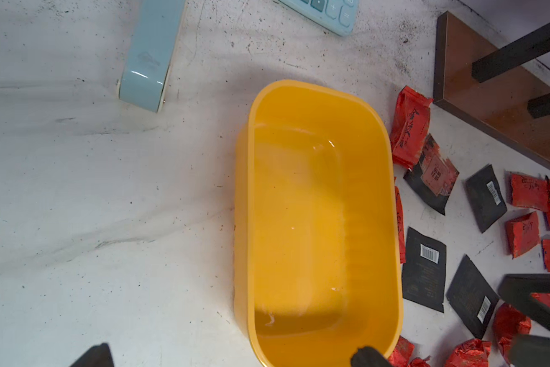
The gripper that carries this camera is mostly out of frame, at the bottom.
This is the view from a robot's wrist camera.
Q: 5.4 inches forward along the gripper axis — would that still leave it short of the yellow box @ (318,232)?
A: yes
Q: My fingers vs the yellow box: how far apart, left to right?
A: Maybe 3.8 inches right.
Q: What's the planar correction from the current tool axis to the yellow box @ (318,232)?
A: It's 3.8 inches right and 3.4 inches down in the gripper's frame.
